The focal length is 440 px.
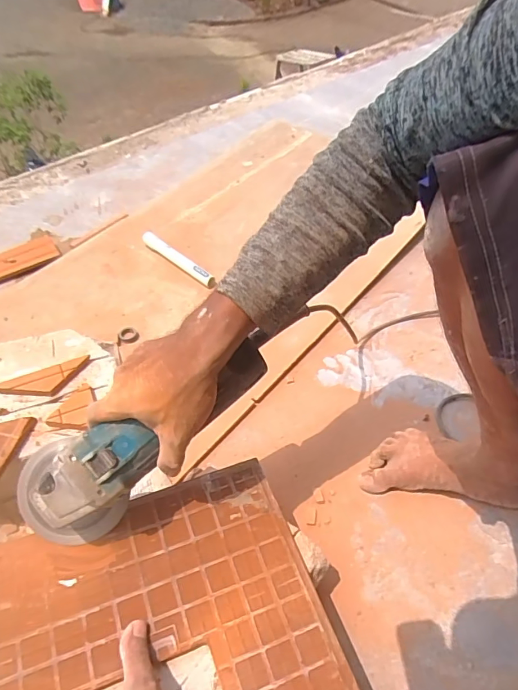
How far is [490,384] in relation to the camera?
0.378m

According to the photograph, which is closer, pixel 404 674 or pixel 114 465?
pixel 114 465

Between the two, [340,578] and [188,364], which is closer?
[188,364]

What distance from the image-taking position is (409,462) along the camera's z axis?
57.3 cm

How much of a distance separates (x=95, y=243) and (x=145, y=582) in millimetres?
741

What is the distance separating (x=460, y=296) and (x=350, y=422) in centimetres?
35.4

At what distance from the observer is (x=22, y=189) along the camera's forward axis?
1198 mm

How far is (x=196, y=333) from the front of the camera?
35.2cm

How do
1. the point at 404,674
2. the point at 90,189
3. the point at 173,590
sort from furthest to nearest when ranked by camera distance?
the point at 90,189 → the point at 404,674 → the point at 173,590

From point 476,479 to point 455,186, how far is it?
1.281 ft

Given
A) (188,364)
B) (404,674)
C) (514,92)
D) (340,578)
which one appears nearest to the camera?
(514,92)

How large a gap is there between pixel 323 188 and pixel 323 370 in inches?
16.15

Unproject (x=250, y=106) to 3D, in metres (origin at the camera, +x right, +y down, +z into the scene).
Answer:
(-0.030, -0.766, 1.545)

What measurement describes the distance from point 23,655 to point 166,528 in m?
0.158

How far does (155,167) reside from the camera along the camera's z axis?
3.906 feet

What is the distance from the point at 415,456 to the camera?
57.9cm

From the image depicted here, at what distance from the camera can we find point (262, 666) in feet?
1.175

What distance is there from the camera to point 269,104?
153.6 centimetres

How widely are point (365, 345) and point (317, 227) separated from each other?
1.451 feet

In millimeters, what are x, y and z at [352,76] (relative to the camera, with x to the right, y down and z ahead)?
(330, -935, 1691)

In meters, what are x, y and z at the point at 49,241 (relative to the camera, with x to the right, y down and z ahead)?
(-0.436, -0.208, 0.945)

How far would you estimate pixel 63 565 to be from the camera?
40.7 centimetres

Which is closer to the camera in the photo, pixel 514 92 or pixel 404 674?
pixel 514 92
